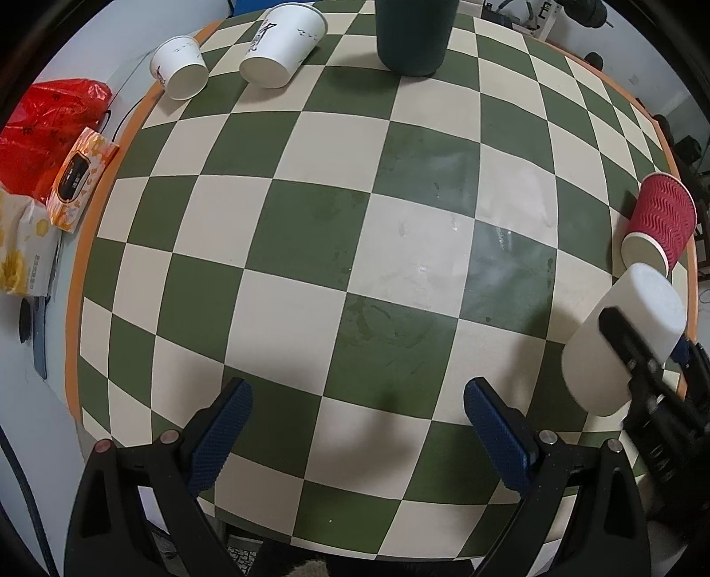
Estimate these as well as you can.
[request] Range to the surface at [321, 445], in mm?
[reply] 178
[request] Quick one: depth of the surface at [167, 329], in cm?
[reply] 19.1
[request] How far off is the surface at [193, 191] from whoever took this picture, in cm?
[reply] 19.8
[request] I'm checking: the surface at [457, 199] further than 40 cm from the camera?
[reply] No
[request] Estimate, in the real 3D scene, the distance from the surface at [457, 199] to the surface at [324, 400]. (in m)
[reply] 0.175
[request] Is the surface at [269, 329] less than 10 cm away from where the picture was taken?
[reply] No
